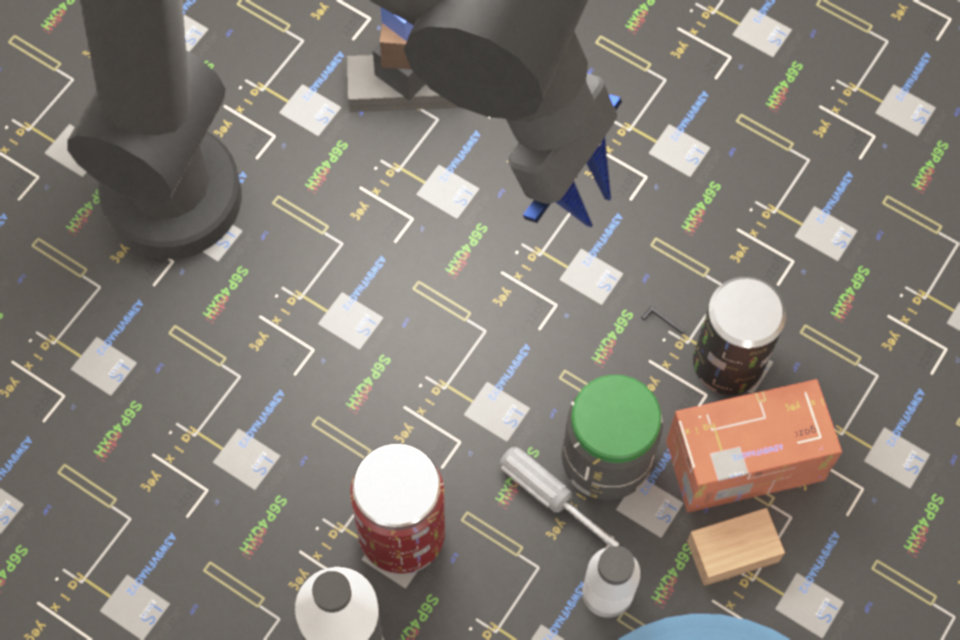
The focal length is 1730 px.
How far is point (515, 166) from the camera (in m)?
1.242
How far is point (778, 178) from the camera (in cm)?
166.7
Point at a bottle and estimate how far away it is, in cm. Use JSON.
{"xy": [611, 581], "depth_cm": 141.4}
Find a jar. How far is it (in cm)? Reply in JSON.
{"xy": [611, 437], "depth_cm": 144.2}
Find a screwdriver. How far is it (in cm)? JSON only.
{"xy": [546, 488], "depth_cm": 151.5}
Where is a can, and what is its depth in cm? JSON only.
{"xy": [738, 335], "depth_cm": 146.9}
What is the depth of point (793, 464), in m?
1.474
